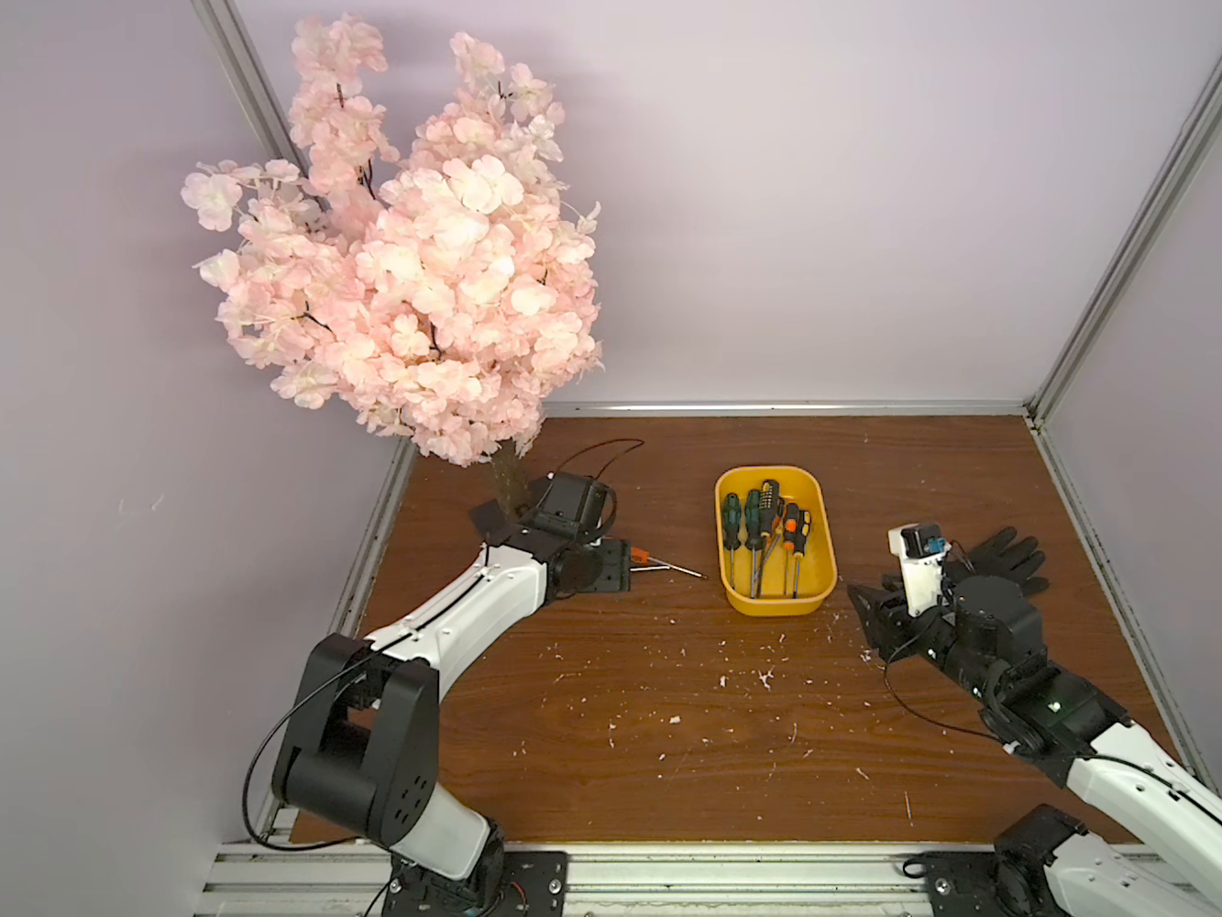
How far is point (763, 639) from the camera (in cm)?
94.6
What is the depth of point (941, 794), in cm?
81.6
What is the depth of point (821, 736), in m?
0.861
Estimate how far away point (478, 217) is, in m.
0.528
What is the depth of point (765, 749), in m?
0.852
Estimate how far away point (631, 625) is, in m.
0.961
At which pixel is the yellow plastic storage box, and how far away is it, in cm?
(809, 584), 99.5 cm
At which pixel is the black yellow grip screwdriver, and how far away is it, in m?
(804, 518), 1.041 m
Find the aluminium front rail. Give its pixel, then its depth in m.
(666, 892), 0.762 m
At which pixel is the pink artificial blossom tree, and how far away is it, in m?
(434, 290), 0.591 m
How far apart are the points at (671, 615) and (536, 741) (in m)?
0.245
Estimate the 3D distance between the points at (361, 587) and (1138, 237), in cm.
127.6
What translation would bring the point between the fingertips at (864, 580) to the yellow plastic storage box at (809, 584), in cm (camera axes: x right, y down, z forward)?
-2.8, 4.1, 20.9
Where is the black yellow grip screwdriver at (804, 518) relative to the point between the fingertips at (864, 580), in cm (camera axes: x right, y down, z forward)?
-2.6, -5.4, 25.5
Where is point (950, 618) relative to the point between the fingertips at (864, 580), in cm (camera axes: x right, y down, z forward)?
5.5, 1.8, -11.5
